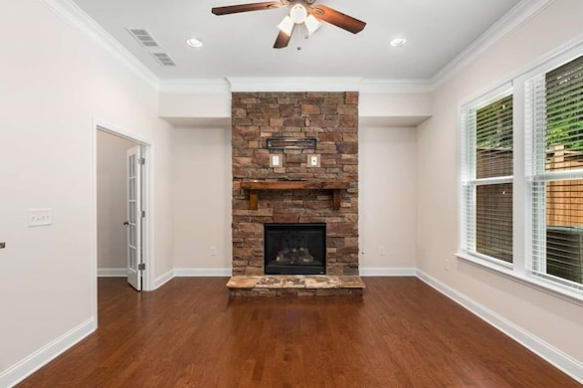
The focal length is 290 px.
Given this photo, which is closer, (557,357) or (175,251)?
(557,357)

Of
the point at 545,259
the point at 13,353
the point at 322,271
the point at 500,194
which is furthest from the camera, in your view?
the point at 322,271

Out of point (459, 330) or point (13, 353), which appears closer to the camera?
point (13, 353)

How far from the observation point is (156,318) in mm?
3104

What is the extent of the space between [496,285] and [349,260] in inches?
70.2

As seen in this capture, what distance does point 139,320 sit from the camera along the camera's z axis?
3052 mm

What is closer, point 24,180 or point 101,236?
point 24,180

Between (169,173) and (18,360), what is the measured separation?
9.81ft

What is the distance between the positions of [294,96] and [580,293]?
3616mm

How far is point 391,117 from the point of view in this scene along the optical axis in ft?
14.4

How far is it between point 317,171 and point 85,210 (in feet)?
9.11

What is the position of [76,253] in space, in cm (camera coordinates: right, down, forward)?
(-191, 53, 261)

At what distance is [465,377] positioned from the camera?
2048mm

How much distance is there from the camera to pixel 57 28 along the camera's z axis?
247 centimetres

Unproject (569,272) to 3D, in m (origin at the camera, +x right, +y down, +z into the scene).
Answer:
(2.11, 0.59, 2.21)

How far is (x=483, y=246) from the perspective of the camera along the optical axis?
3.23 metres

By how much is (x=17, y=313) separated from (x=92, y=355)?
65 cm

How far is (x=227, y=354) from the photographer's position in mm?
2369

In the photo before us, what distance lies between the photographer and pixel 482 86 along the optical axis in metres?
3.14

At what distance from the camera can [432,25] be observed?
9.43 ft

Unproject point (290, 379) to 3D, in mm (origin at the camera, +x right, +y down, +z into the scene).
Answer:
(-10, 1300, 2028)

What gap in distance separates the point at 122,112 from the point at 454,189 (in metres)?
4.05

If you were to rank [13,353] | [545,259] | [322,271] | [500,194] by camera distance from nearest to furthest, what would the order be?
[13,353] < [545,259] < [500,194] < [322,271]
